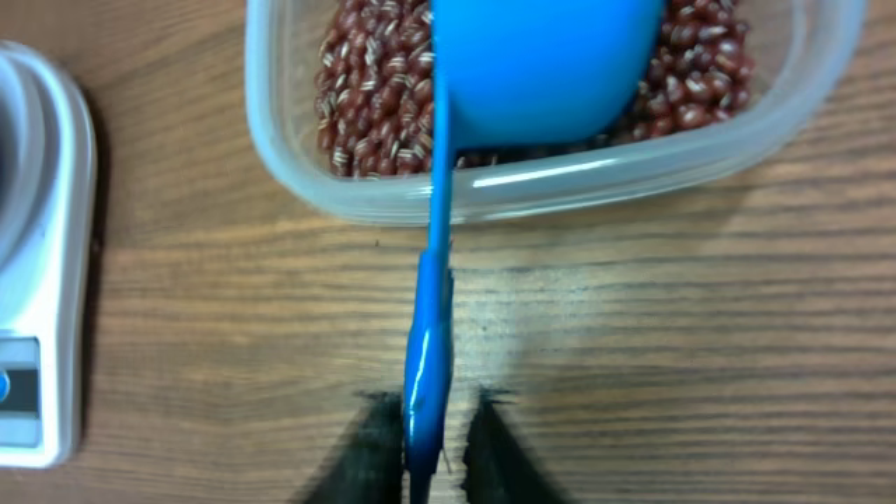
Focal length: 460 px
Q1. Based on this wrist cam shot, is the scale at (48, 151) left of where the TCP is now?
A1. yes

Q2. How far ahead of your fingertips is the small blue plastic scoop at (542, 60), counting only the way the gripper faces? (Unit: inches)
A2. ~1.4 inches

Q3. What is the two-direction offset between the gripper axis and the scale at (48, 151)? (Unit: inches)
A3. left 7.7 inches, up 0.9 inches

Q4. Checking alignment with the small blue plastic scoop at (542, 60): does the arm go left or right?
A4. right

